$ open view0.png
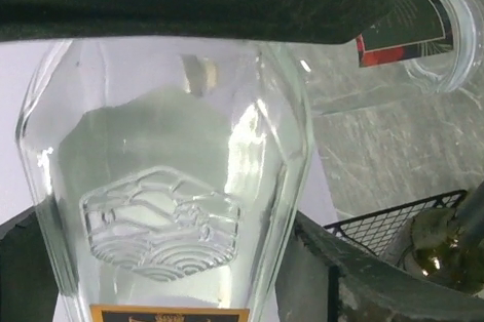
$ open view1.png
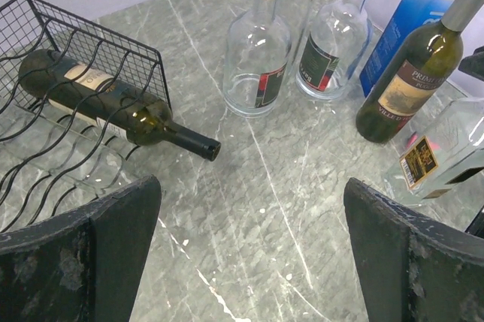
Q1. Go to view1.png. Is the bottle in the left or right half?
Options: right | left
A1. right

